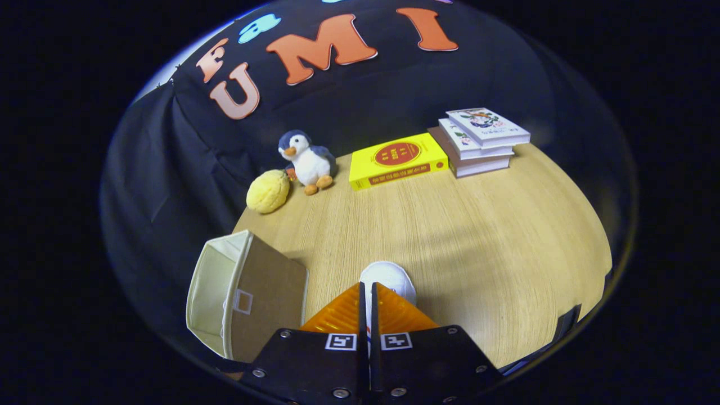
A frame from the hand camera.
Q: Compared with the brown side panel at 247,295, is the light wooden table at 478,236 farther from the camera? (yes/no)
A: Yes.
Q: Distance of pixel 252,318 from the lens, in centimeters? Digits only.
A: 17.9
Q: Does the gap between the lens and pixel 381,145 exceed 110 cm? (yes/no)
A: No.
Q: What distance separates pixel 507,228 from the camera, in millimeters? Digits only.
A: 268
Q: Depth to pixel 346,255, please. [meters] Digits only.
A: 0.358
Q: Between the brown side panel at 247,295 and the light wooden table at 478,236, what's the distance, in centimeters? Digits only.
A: 38.7
